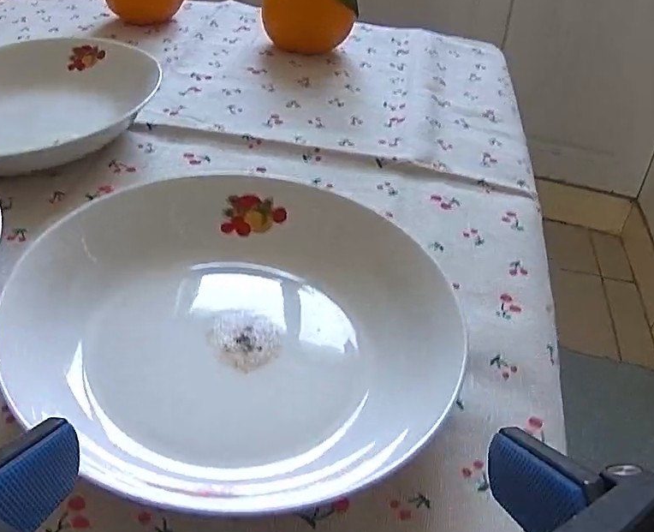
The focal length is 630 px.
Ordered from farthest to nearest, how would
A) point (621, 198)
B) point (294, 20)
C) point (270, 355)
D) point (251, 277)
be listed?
point (621, 198) > point (294, 20) > point (251, 277) > point (270, 355)

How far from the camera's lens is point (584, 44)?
1106 millimetres

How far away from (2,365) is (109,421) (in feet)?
0.149

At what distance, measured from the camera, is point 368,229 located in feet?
0.948

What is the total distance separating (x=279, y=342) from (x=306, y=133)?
0.198 meters

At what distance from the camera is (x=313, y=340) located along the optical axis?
0.863ft

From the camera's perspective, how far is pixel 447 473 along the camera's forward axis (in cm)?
22.4

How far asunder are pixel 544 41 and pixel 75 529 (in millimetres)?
1178

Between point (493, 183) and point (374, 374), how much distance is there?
19.2cm

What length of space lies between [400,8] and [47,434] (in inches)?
45.93

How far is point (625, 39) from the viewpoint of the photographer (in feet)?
3.545

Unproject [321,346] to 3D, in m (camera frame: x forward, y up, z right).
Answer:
(0.260, -0.033, -0.002)

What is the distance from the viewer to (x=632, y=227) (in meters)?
1.278

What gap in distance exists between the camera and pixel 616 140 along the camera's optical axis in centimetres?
121.6

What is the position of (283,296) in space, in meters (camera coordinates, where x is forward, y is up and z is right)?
(0.281, -0.014, -0.019)

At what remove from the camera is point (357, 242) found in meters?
0.288

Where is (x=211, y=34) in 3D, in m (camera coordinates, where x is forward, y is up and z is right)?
(0.548, 0.211, -0.103)

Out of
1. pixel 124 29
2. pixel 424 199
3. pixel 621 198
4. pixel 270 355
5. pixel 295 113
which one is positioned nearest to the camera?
pixel 270 355

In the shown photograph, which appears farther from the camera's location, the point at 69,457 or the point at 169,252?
the point at 169,252

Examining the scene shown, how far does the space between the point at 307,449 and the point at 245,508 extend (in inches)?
1.97

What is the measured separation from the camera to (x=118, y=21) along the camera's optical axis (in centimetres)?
56.6

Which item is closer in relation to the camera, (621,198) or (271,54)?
(271,54)

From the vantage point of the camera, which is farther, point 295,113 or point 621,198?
point 621,198
